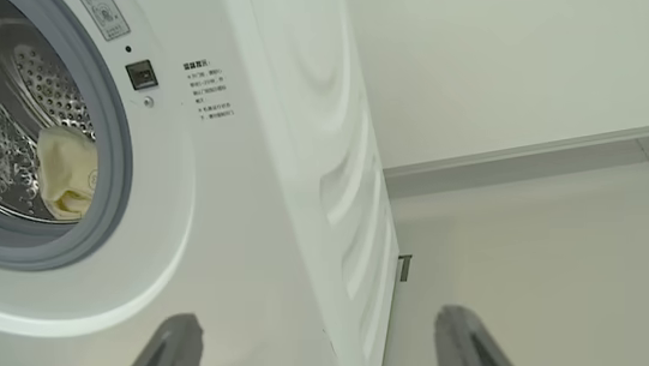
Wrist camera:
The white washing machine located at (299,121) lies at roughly 55.7cm from the camera.
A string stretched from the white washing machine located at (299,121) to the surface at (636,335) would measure 51.7cm.
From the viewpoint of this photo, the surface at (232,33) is 45.1cm away.
